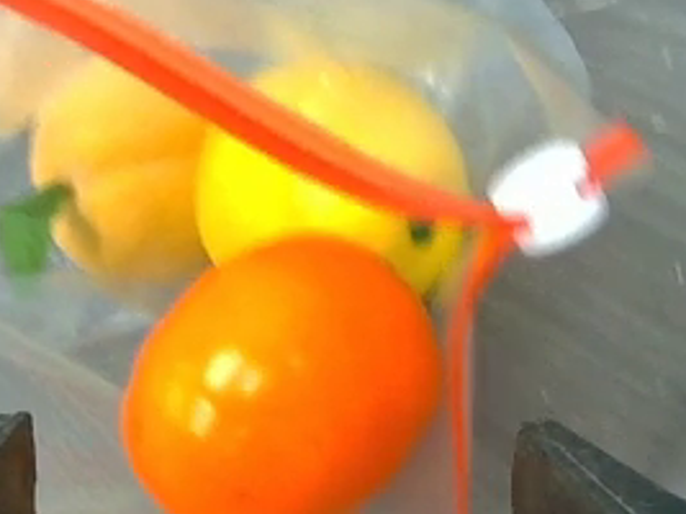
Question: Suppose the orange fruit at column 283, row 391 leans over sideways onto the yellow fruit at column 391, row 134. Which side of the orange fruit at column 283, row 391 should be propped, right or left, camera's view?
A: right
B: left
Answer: A

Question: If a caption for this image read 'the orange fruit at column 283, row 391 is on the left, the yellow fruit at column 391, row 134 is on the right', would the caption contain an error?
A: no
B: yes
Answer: A

